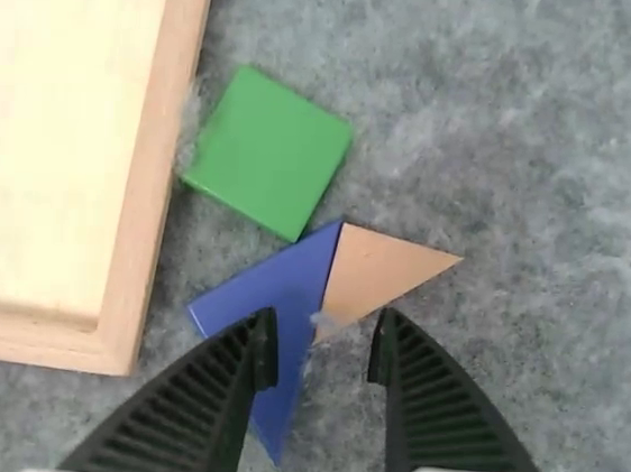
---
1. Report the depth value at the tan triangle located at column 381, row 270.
13.9 cm
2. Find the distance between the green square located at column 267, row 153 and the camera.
13.7 cm
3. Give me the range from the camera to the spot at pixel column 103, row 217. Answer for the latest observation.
13.4 cm
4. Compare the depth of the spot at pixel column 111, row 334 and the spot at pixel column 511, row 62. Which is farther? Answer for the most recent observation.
the spot at pixel column 511, row 62
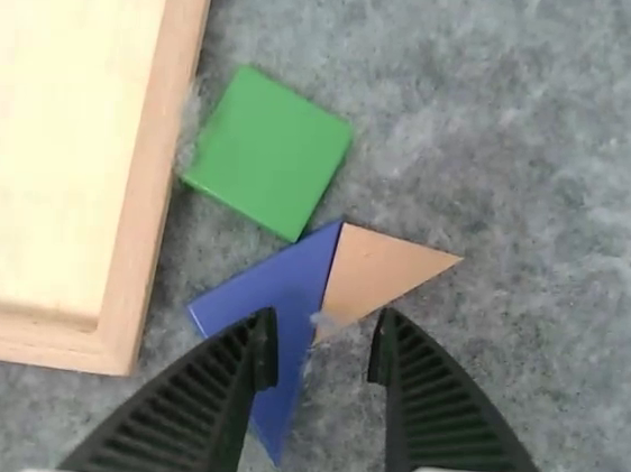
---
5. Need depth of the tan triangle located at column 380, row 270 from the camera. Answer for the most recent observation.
13.9 cm
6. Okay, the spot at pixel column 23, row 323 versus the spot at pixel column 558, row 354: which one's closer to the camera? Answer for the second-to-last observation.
the spot at pixel column 23, row 323
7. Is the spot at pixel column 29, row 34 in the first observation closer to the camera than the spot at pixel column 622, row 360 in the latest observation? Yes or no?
yes
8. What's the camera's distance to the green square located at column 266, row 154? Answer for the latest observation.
13.7 cm
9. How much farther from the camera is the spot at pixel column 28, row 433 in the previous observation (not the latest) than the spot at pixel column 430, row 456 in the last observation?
4.5 cm
